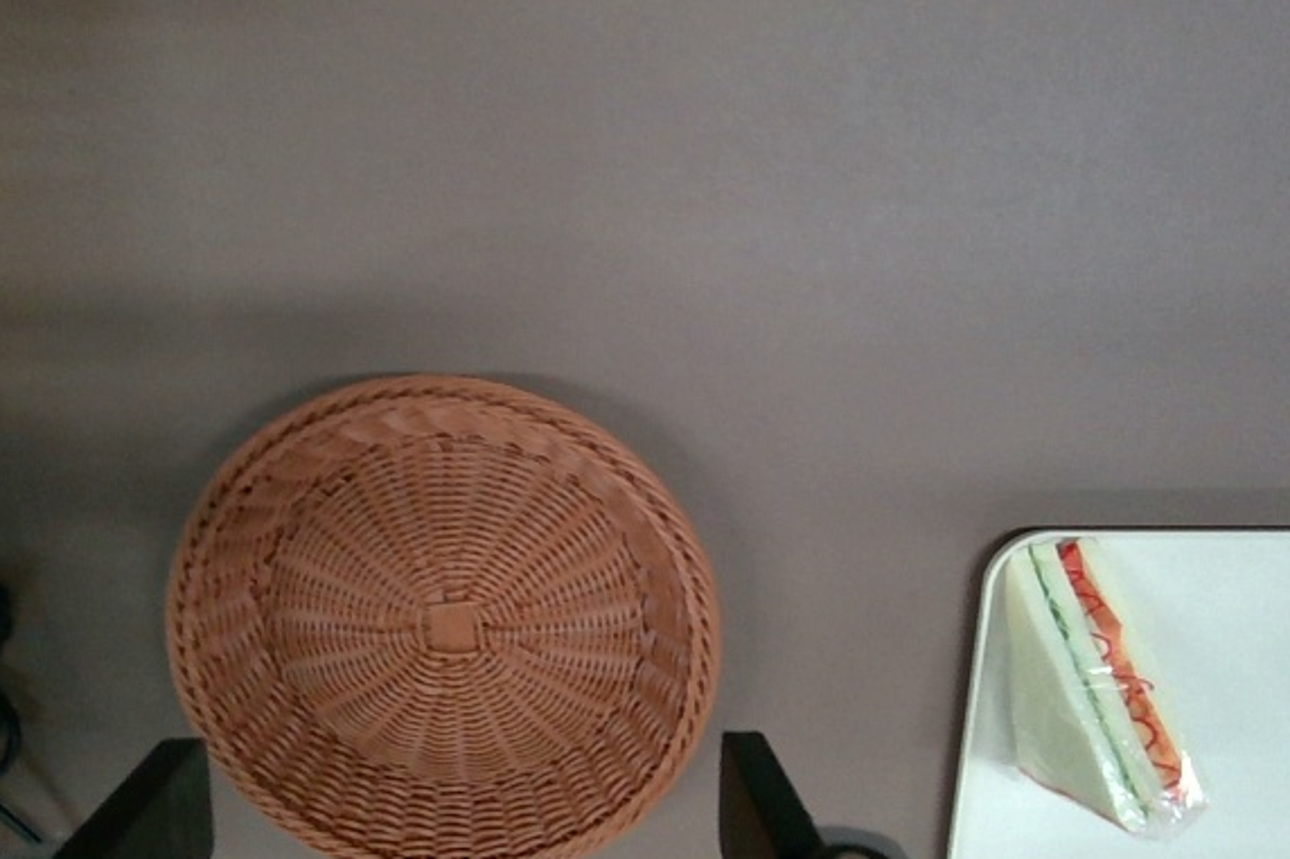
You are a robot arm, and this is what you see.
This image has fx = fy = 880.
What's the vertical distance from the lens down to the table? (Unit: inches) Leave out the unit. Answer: 18.5
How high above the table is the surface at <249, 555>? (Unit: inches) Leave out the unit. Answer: 0.9
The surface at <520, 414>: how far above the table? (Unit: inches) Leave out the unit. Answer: 1.9
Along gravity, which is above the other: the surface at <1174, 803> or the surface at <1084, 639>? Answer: surface at <1174, 803>
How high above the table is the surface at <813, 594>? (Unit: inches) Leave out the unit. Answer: 0.0
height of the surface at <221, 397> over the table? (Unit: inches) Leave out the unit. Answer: 0.0
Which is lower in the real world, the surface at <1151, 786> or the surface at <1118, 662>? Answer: surface at <1118, 662>
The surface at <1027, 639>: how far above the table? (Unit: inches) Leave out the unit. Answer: 0.6
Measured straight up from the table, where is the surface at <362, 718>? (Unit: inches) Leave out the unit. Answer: 0.7
